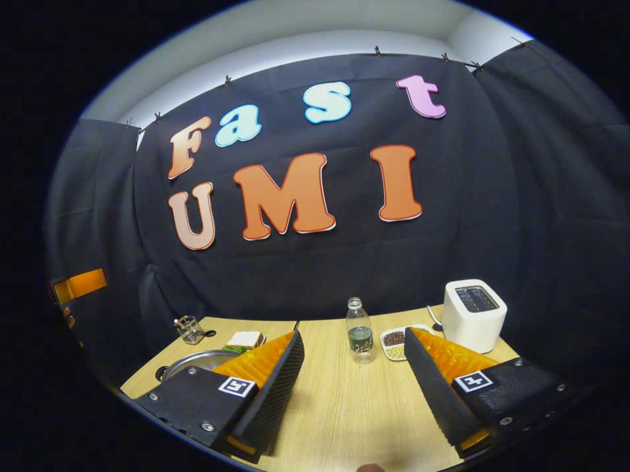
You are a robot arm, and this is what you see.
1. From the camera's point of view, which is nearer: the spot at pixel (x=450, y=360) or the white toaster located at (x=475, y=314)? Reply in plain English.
Should be the spot at pixel (x=450, y=360).
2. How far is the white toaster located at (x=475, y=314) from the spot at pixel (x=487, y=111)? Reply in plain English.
91.0 centimeters
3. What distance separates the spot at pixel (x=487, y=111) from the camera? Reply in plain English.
49.9 centimeters, roughly.
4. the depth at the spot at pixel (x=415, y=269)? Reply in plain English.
The camera is 68.4 centimeters from the spot at pixel (x=415, y=269).
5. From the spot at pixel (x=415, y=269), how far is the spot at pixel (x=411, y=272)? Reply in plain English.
My estimate is 1.8 centimeters.
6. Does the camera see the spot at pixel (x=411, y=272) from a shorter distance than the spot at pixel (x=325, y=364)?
nope
